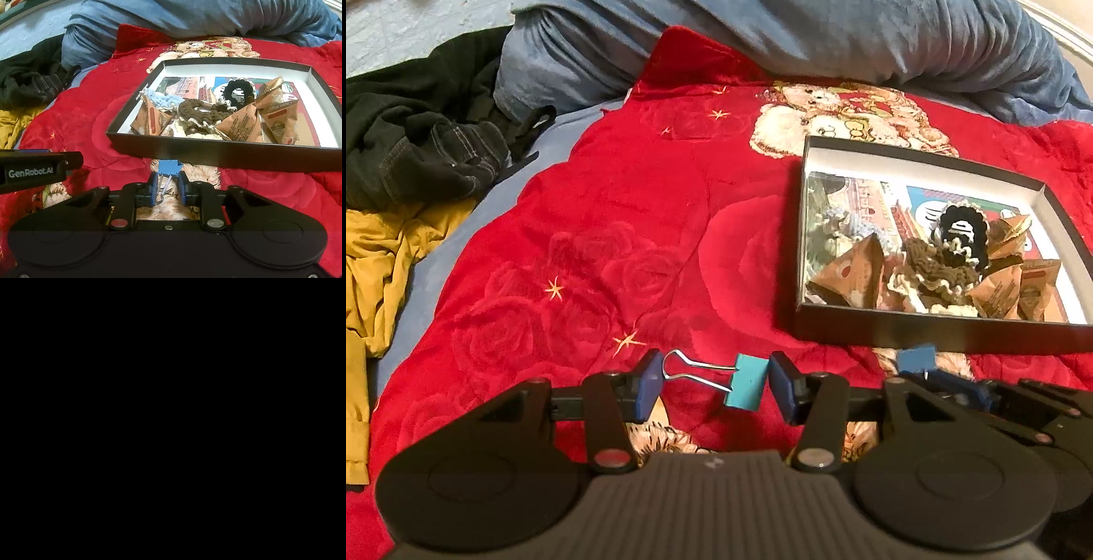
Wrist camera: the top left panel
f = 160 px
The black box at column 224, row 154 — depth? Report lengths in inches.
About 6.0 inches

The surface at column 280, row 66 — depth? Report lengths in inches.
About 9.4 inches

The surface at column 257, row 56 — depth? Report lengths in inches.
About 13.8 inches

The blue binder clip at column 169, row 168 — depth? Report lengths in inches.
About 5.8 inches

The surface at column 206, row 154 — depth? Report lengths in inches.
About 6.3 inches

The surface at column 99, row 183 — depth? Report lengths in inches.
About 7.1 inches

